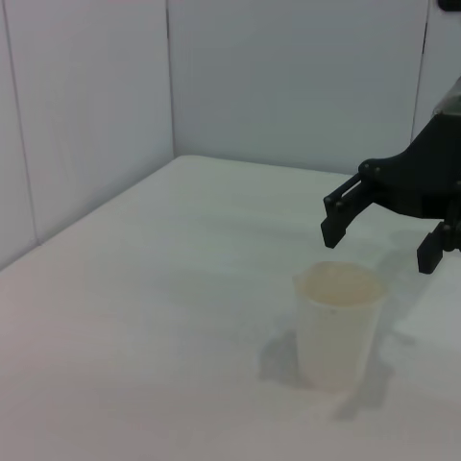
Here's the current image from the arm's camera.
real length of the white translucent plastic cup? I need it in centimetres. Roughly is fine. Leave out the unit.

10

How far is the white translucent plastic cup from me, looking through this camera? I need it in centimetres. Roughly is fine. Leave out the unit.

41

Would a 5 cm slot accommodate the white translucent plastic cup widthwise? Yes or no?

No

